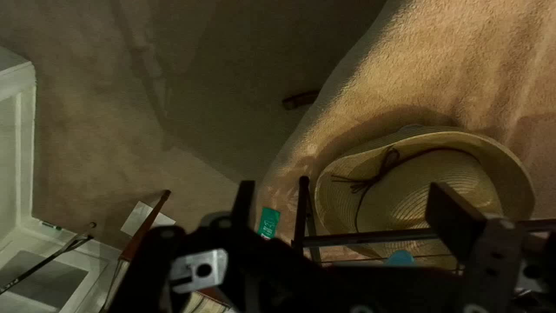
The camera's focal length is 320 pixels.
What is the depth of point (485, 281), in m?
0.080
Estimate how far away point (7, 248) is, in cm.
192.5
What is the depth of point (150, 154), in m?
1.501
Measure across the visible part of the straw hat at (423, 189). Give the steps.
Physical size ~ 13.4 cm
Opposite edges: (418, 125), (426, 226)
Size in pixels = sqrt((426 - 418)**2 + (226 - 125)**2) = 101 px
